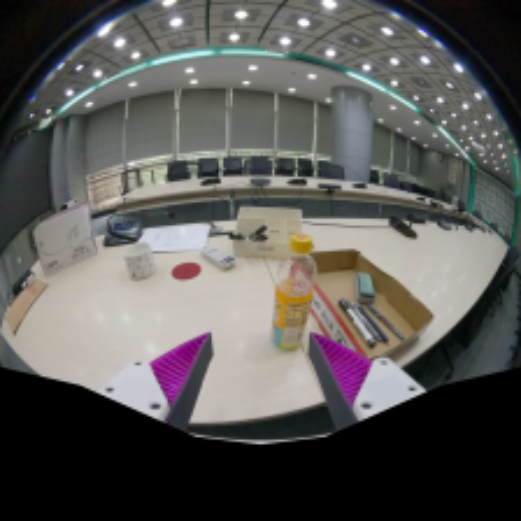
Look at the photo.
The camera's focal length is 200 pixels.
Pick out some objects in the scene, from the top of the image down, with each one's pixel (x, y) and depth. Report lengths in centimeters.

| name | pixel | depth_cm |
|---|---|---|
| black office chair | [205, 166] | 444.2 |
| black office chair | [284, 166] | 525.2 |
| black office chair | [231, 166] | 484.8 |
| black office chair | [254, 166] | 495.2 |
| black office chair | [305, 168] | 573.4 |
| black office chair | [177, 170] | 411.3 |
| black office chair | [333, 170] | 322.1 |
| black office chair | [389, 180] | 326.6 |
| black desk telephone | [117, 233] | 72.6 |
| white paper sheet | [168, 238] | 74.6 |
| white patterned cup | [138, 257] | 49.0 |
| white remote control | [222, 259] | 58.5 |
| red round coaster | [187, 270] | 57.0 |
| orange juice bottle | [294, 294] | 28.1 |
| brown cardboard box | [405, 310] | 39.0 |

